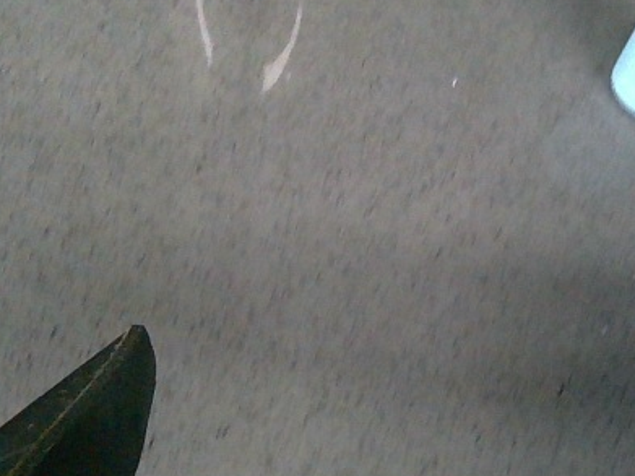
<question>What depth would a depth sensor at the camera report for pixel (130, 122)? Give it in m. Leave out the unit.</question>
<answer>0.349</answer>
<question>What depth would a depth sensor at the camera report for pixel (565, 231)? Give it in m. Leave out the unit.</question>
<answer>0.361</answer>
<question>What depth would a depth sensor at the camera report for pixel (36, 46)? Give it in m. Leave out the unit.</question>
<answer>0.363</answer>
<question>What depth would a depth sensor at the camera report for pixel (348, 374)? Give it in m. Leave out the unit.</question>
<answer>0.303</answer>
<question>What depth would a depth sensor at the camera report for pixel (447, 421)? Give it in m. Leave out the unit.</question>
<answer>0.299</answer>
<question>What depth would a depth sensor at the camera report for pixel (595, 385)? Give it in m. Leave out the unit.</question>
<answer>0.318</answer>
